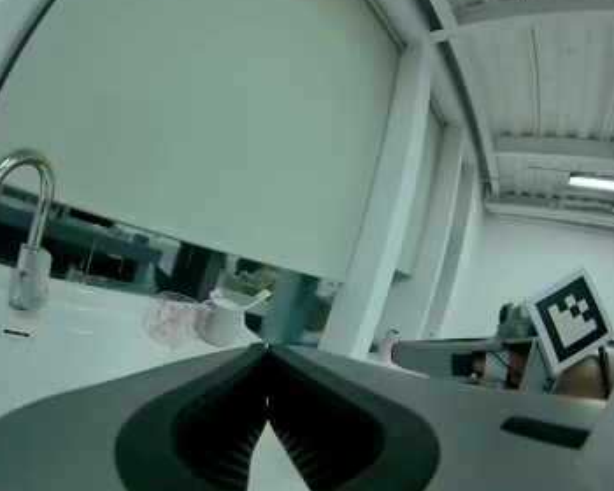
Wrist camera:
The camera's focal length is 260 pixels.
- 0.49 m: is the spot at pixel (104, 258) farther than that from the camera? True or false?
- true
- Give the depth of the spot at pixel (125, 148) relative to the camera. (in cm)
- The spot at pixel (125, 148) sits about 56.8 cm away.
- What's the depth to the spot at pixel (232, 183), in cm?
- Maybe 84.2 cm.
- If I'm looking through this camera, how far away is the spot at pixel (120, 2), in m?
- Roughly 0.436 m.
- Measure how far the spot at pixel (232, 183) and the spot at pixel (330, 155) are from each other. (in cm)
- That's roughly 54.8 cm.
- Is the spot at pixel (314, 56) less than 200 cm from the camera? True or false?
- true
